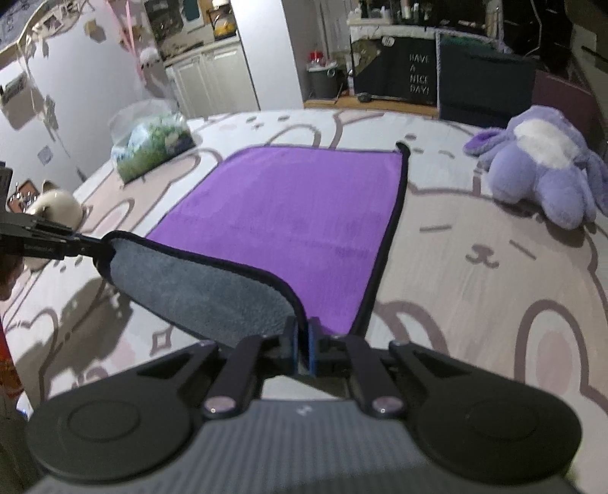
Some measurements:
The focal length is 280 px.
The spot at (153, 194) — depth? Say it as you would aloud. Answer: Forty-three centimetres
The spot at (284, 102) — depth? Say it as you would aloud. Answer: Two hundred six centimetres
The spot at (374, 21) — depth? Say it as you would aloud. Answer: One hundred thirty-five centimetres
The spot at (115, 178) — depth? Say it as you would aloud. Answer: Fifty-four centimetres
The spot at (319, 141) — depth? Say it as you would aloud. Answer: Forty-three centimetres
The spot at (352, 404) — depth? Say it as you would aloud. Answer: Six centimetres
